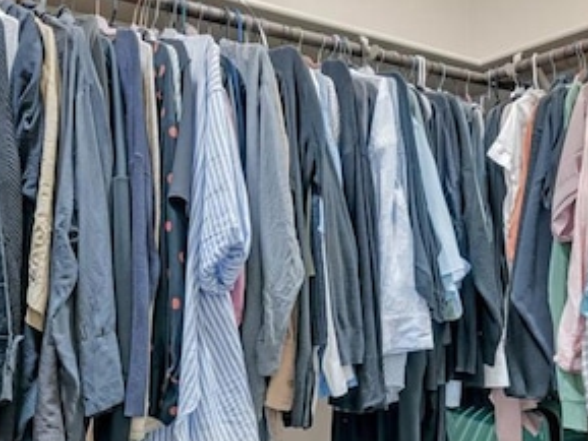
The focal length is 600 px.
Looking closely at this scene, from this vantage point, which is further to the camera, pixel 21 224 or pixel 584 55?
pixel 584 55

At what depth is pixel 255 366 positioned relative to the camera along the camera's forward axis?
1.09 metres

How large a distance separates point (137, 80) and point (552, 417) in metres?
1.64

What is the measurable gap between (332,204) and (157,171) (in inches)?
14.5

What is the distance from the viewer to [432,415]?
1.42 meters

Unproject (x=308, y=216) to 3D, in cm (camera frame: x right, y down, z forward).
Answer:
(3, 0, 123)

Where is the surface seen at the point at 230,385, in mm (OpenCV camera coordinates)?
(-116, 301, 1052)

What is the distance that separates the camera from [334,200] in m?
1.26

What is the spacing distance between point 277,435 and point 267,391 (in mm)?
134

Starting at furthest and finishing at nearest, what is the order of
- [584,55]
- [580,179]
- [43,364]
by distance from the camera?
[584,55], [580,179], [43,364]

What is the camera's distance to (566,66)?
6.50 ft

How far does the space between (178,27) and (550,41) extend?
1.09 meters

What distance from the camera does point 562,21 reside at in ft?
7.34

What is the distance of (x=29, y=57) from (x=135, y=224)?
0.33 metres

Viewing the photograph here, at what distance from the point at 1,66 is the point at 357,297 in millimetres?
780

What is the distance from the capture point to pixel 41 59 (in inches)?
40.7

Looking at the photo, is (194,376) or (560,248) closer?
(194,376)

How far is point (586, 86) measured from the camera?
149cm

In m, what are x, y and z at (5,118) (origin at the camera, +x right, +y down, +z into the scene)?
(-0.48, -0.16, 0.97)

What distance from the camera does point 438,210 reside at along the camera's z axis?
1385mm

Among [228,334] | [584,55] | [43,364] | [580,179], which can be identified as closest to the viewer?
[43,364]

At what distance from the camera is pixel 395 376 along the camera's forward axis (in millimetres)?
1279
